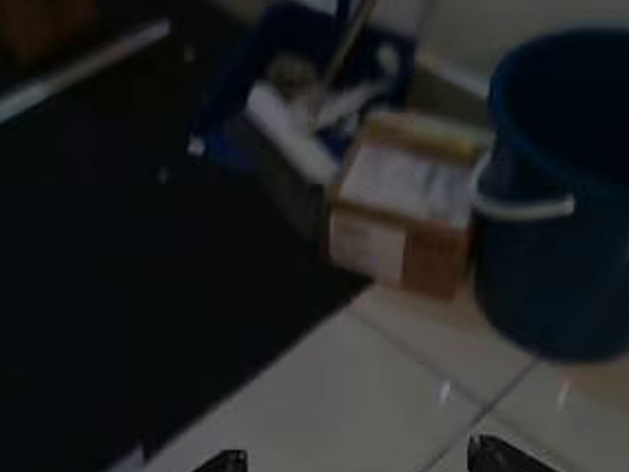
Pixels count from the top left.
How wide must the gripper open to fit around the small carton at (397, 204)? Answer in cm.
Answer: 15.0
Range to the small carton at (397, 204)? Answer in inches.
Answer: 38.0
